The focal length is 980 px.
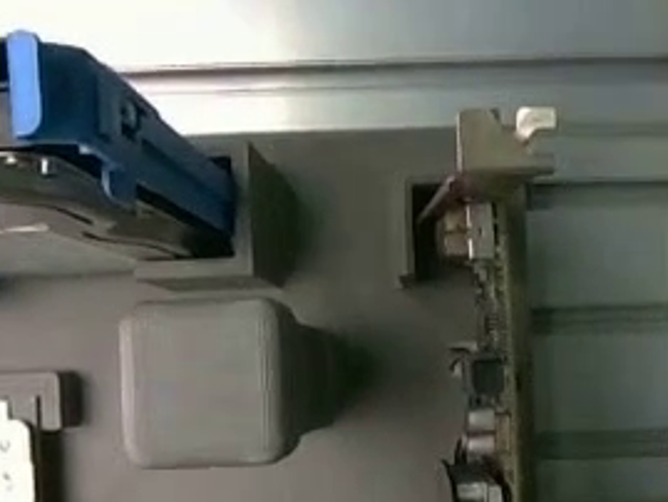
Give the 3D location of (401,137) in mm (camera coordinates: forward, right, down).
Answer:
(315, 22, -35)

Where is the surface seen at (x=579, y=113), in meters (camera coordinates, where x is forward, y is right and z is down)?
(0.310, 0.078, -0.044)

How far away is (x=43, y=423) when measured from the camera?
30.5cm

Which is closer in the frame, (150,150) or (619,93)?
(150,150)

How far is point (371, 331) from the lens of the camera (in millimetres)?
307

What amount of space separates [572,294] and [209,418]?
0.552 feet

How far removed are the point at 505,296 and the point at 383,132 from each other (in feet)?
0.333

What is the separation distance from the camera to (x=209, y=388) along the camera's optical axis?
0.550 feet

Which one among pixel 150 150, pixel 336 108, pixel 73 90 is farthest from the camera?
pixel 336 108

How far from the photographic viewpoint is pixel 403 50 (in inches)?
12.60

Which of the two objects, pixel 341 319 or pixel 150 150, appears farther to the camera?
pixel 341 319

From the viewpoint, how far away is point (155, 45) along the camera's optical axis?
1.088 feet

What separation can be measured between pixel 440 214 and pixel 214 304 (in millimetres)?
90

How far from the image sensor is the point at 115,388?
31.4cm

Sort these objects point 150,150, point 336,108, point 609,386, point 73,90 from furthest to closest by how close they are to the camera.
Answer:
point 336,108 > point 609,386 > point 150,150 > point 73,90

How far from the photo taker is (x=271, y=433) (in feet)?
0.547

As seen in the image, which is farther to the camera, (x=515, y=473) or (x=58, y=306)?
(x=58, y=306)

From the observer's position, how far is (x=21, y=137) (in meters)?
0.159

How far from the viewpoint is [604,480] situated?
0.296 m

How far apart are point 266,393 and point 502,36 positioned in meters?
0.187

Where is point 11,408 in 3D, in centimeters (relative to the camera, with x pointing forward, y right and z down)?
(30.4, -9.6, 4.8)

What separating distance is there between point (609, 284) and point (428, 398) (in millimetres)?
68

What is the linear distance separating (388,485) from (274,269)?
76 mm
